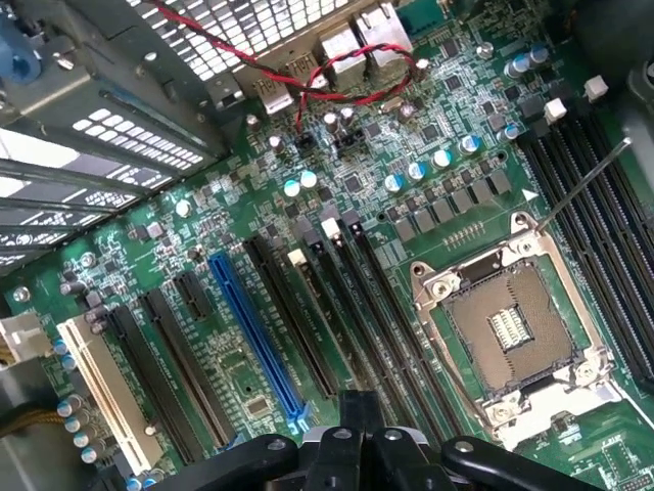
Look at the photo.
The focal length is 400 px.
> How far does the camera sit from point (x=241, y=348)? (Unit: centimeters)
~21.2cm
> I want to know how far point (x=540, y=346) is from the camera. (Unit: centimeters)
~20.3cm
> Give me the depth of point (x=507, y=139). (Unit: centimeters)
~19.8cm
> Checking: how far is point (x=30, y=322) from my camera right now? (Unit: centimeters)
~20.8cm
